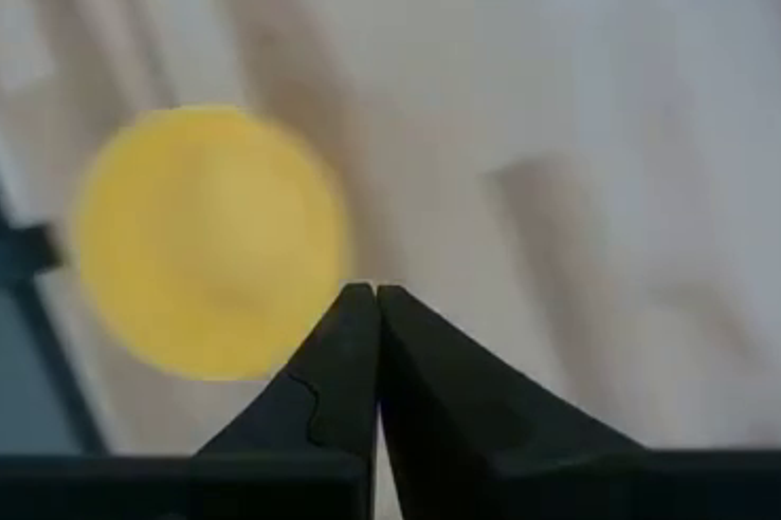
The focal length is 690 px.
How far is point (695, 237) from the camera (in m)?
0.29
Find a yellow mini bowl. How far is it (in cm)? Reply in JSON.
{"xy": [208, 214], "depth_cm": 32.7}
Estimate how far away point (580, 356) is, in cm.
31.0
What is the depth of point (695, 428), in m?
0.31
